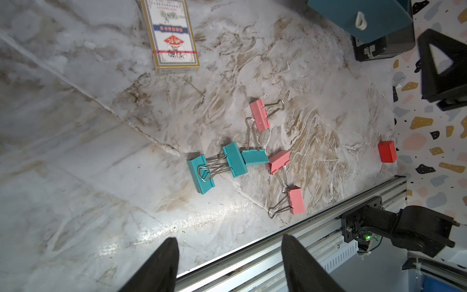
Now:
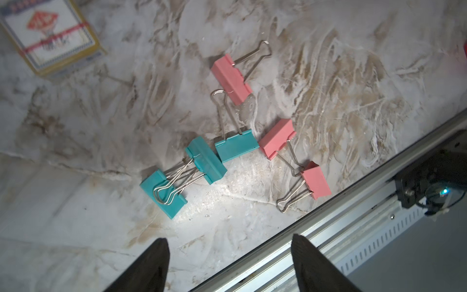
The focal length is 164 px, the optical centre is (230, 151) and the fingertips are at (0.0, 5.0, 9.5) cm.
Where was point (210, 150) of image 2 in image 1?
[239, 153]
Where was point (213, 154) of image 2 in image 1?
[241, 157]
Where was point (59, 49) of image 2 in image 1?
[176, 58]
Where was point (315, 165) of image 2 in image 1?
[297, 188]
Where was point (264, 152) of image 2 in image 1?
[270, 167]
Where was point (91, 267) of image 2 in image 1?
[121, 220]
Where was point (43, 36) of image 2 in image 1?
[170, 48]
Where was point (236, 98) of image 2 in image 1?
[261, 126]
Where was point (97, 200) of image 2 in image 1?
[150, 164]
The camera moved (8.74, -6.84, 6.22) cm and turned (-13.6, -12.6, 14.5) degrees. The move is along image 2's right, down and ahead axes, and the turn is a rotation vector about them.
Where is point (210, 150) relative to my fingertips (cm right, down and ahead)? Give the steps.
Same point in image 1: (239, 153)
Lens distortion: small
Without the rotation = (239, 153) rotated by (13.6, 12.6, -14.5) degrees = (272, 106)
Disparity in x = 272 − 210 = 62 px
Pixels from centre = 272 − 230 = 42 px
Depth = (focal length × move right − pixels from centre × move ahead) / disparity = (164 × 8.74 − 42 × 6.22) / 62 = (1433.36 − 261.24) / 62 = 1172.12 / 62 = 18.9 cm
Right of the camera = (x − centre x) × depth / focal length = (210 − 230) × 18.9 / 164 = -2.3 cm
Down from the camera = (y − centre y) × depth / focal length = (150 − 151) × 18.9 / 164 = -0.1 cm
From the fingertips = (right, down, depth) − fingertips = (-2.3, -0.1, 18.9) − (0.0, 5.0, 9.5) = (-2.3, -5.1, 9.4) cm
Is that point where the fingertips would close? no
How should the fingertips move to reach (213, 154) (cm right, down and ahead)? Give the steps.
Same point in image 1: (241, 157)
Lens distortion: small
Without the rotation = (241, 157) rotated by (13.6, 12.6, -14.5) degrees = (275, 109)
Disparity in x = 275 − 213 = 62 px
Pixels from centre = 275 − 230 = 45 px
Depth = (focal length × move right − pixels from centre × move ahead) / disparity = (164 × 8.74 − 45 × 6.22) / 62 = (1433.36 − 279.9) / 62 = 1153.46 / 62 = 18.6 cm
Right of the camera = (x − centre x) × depth / focal length = (213 − 230) × 18.6 / 164 = -1.9 cm
Down from the camera = (y − centre y) × depth / focal length = (154 − 151) × 18.6 / 164 = 0.3 cm
From the fingertips = (right, down, depth) − fingertips = (-1.9, 0.3, 18.6) − (0.0, 5.0, 9.5) = (-1.9, -4.7, 9.1) cm
Is that point where the fingertips would close? no
